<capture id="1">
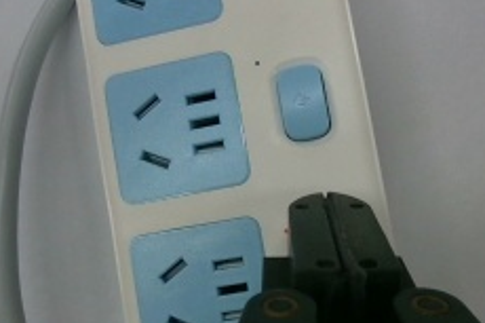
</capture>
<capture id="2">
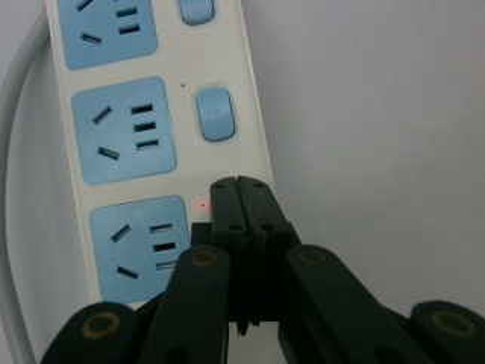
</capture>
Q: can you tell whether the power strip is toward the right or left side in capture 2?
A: left
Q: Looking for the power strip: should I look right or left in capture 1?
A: right
